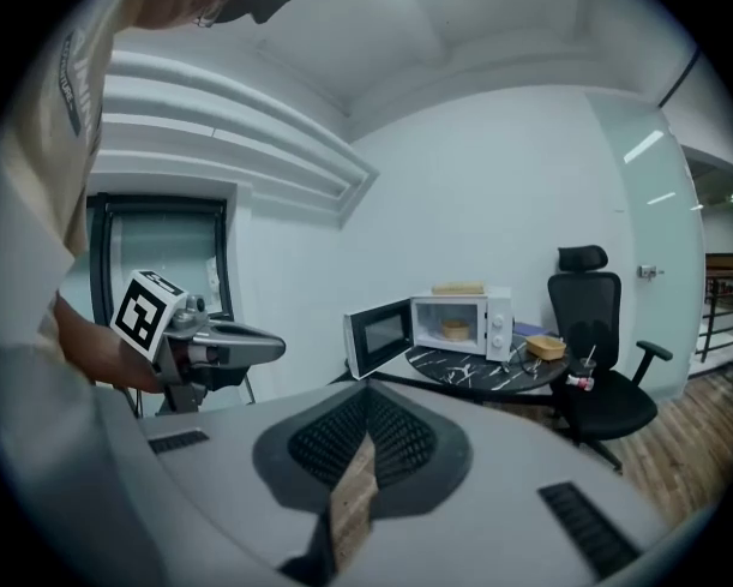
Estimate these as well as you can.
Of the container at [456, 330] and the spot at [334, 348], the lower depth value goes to the container at [456, 330].
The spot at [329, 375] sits 5.3 ft from the camera.
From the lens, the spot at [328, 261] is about 5.3 ft away.
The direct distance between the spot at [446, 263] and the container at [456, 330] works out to 2.1 ft.
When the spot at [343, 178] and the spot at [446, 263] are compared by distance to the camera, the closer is the spot at [446, 263].
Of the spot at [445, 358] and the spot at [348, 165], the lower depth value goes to the spot at [445, 358].
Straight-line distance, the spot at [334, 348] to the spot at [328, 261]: 2.7 ft.
